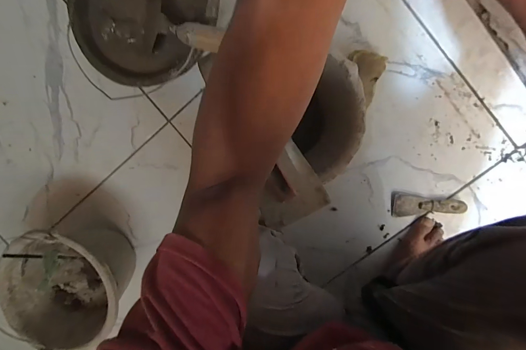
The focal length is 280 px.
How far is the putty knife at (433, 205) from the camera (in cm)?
57.8
